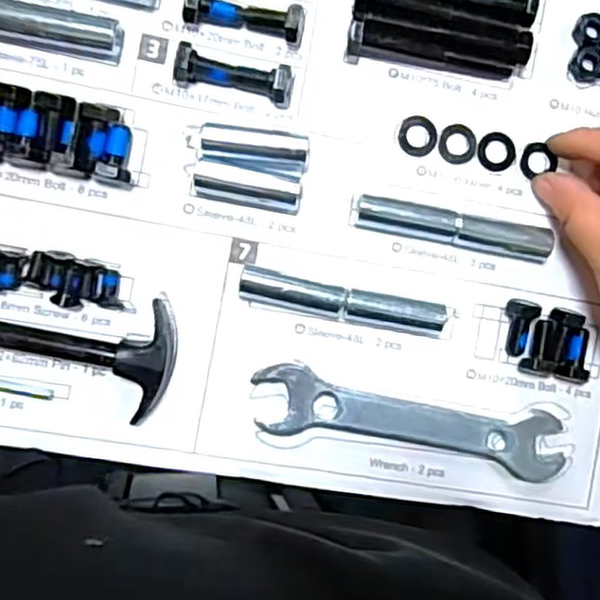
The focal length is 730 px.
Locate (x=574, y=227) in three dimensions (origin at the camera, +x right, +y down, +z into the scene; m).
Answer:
(0.126, -0.033, 0.321)

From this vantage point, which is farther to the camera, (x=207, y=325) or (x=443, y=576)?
(x=207, y=325)

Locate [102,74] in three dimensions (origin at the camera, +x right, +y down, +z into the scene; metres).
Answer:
(-0.089, -0.103, 0.343)

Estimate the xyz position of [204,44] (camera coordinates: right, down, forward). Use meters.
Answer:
(-0.043, -0.118, 0.340)

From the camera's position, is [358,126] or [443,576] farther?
[358,126]

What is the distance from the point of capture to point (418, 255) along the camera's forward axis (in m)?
0.35

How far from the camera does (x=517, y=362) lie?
0.35 meters

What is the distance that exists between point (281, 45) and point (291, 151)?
0.163 feet

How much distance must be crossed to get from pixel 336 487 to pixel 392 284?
102 millimetres

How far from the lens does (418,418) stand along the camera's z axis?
0.35 m

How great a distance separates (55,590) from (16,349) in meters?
0.16

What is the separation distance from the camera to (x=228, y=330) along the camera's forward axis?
350 mm

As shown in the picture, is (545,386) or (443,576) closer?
(443,576)

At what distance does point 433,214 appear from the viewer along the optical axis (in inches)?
13.19

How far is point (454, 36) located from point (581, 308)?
146mm

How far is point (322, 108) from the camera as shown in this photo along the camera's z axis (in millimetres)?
343

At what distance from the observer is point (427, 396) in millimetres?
355

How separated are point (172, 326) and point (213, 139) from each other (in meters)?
0.09

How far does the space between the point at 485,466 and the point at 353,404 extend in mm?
75

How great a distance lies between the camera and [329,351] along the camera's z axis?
1.155 feet

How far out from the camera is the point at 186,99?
345 mm
